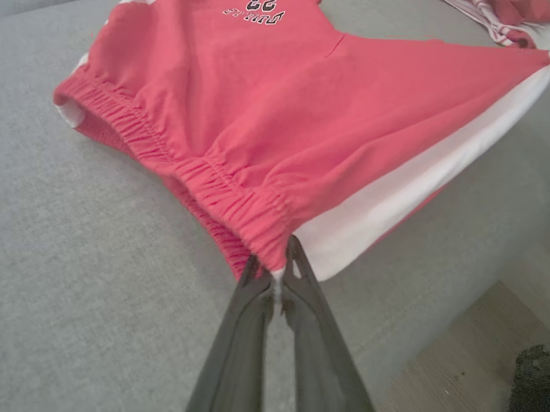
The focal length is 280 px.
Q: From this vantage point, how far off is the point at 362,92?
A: 8.3 in
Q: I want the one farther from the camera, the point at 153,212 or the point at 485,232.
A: the point at 485,232
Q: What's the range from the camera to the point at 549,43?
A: 14.7 in
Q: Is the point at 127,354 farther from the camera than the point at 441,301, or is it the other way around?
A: the point at 441,301
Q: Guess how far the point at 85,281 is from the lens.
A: 5.8 in
